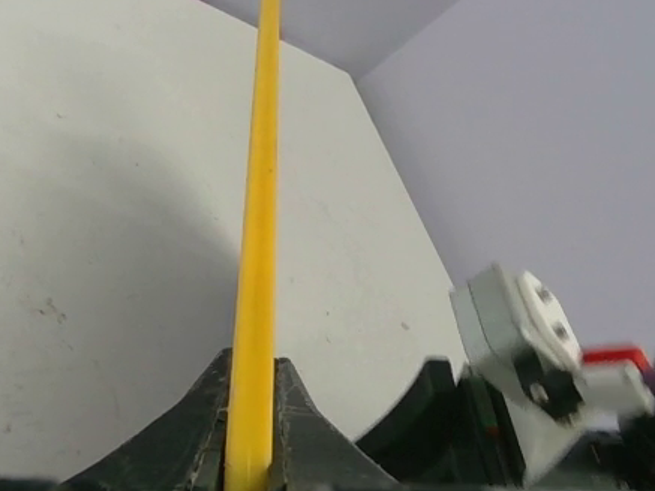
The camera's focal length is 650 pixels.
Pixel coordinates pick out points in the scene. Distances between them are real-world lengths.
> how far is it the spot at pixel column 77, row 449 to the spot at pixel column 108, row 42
33.6 centimetres
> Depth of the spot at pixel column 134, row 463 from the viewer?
8.0 centimetres
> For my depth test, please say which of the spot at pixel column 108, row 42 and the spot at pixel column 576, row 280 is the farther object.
the spot at pixel column 576, row 280
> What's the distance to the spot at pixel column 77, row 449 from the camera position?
31.4 centimetres
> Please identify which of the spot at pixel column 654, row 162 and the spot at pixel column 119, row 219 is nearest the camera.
the spot at pixel column 119, row 219
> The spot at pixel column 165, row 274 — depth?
43.1 centimetres
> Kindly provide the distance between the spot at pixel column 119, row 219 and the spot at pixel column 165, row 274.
4.8 centimetres
